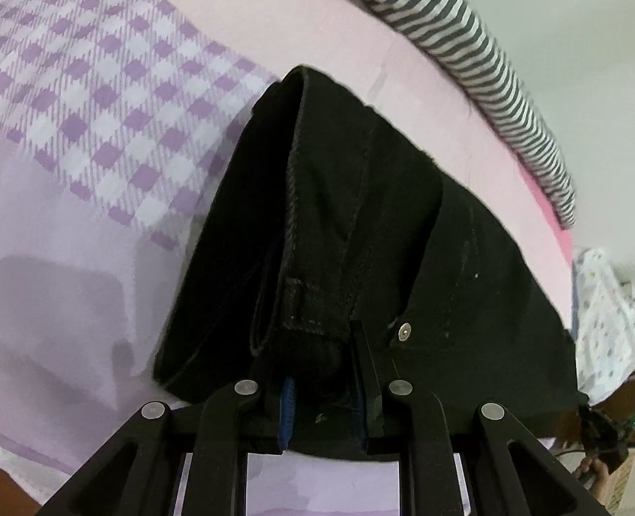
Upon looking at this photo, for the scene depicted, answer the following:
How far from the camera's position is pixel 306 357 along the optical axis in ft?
0.294

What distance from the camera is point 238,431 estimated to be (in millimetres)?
62

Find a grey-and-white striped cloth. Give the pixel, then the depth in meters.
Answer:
[444, 12], 0.239 meters

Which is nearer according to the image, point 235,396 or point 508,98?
point 235,396

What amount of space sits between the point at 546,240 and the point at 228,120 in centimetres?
60.0

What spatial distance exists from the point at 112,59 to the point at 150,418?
0.593 feet

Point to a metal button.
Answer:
(403, 332)

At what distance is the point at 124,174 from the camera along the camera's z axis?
0.408ft

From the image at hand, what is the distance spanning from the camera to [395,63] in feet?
0.889

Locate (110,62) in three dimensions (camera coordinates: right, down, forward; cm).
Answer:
(-12.0, -11.0, 11.7)

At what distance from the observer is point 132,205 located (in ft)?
0.414

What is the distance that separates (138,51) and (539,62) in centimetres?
62.4

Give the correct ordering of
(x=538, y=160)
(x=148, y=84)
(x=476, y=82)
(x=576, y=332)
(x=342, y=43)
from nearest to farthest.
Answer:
(x=148, y=84)
(x=342, y=43)
(x=476, y=82)
(x=538, y=160)
(x=576, y=332)

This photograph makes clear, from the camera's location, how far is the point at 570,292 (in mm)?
600

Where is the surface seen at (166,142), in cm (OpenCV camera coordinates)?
(-7.9, -6.0, 13.8)

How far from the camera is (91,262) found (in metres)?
0.112

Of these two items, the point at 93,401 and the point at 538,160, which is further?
the point at 538,160

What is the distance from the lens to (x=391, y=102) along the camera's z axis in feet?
0.828

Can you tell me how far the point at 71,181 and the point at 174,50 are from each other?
3.99 inches
